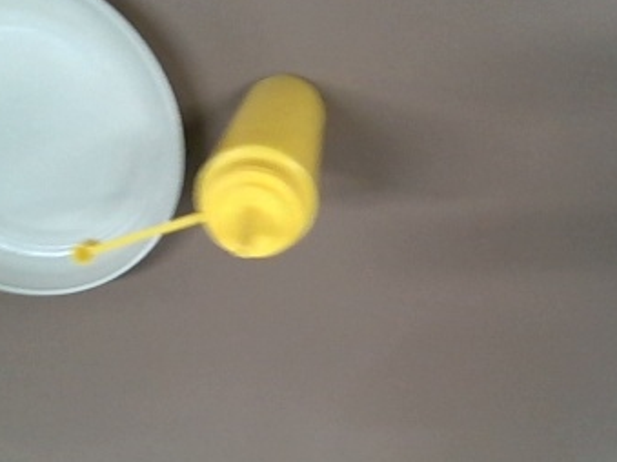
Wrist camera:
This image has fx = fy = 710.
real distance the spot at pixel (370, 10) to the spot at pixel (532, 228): 163 mm
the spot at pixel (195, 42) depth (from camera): 399 mm
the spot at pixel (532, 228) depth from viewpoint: 429 mm
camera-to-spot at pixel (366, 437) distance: 505 mm
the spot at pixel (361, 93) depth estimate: 404 mm
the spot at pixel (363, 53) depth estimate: 395 mm
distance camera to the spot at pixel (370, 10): 386 mm
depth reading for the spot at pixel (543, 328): 459 mm
